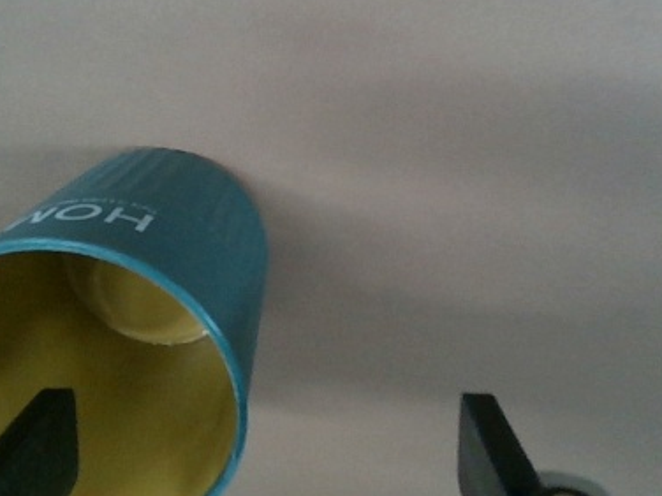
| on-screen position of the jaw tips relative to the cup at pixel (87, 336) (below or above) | below |
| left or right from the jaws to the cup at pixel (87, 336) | left |
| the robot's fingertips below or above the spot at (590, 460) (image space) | above |
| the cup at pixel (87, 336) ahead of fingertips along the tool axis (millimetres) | 75 |
